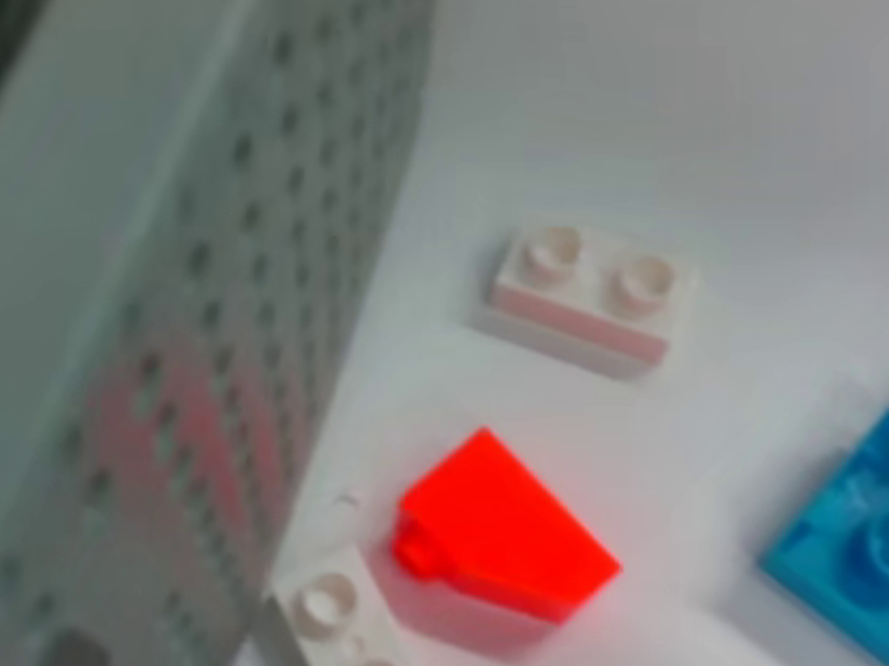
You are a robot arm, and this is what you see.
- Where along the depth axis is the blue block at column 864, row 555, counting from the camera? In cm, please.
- 20.5 centimetres
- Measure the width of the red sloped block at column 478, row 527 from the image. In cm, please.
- 2.1 centimetres
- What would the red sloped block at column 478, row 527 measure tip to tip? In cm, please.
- 3.1 centimetres
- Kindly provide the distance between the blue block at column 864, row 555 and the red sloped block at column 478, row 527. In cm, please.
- 6.0 centimetres
